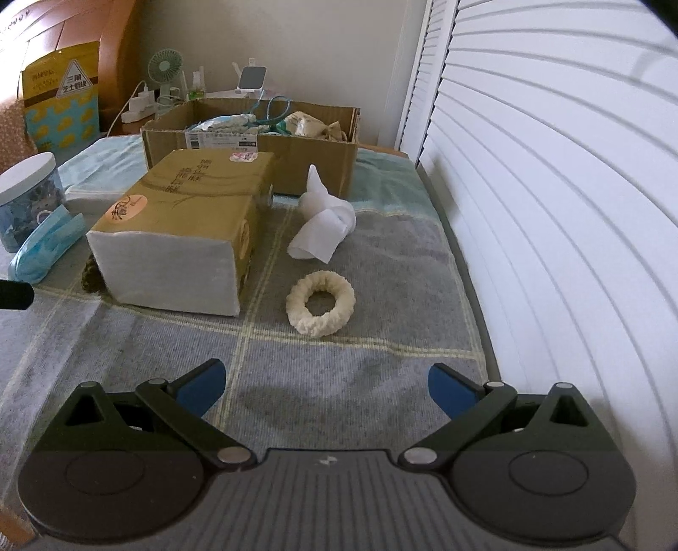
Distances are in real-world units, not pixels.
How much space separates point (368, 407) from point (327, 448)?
3.2 centimetres

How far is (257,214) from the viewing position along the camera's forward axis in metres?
0.206

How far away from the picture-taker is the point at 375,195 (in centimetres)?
31.7

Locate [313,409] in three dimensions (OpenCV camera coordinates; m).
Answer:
(-0.007, 0.060, 0.152)

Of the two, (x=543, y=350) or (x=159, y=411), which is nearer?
(x=159, y=411)

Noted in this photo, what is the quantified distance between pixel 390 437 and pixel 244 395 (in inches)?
3.04

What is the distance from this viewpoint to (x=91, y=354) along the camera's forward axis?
0.151 metres

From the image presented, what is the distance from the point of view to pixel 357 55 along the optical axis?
2.451 ft

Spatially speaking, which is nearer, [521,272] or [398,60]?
[521,272]

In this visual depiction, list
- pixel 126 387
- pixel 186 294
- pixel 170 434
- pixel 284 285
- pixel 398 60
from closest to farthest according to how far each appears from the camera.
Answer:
pixel 170 434, pixel 126 387, pixel 186 294, pixel 284 285, pixel 398 60

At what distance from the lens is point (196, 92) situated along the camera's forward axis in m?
0.669

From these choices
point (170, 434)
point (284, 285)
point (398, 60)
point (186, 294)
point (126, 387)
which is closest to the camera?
point (170, 434)

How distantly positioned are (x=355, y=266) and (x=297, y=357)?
8.3 centimetres

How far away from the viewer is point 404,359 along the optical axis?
181 millimetres

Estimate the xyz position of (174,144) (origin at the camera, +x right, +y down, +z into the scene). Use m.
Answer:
(-0.153, -0.147, 0.266)

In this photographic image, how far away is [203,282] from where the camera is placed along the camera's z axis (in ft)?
0.549

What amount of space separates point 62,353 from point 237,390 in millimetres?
124

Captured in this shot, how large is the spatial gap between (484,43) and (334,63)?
69.2 centimetres

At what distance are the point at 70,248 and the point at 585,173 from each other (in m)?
0.389

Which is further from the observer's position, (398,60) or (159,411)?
(398,60)

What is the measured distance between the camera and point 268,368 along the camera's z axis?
0.548ft

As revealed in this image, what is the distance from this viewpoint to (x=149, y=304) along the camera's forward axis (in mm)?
181

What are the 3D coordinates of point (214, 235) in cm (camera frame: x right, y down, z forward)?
(-5.8, -2.8, 15.2)
